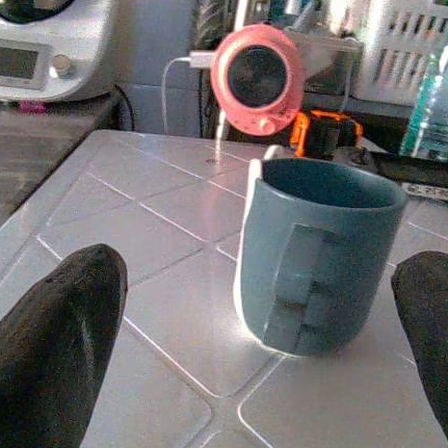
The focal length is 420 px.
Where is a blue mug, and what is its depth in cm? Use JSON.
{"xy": [316, 255], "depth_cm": 19.2}
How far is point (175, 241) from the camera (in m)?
0.34
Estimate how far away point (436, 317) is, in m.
0.08
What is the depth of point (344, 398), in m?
0.21
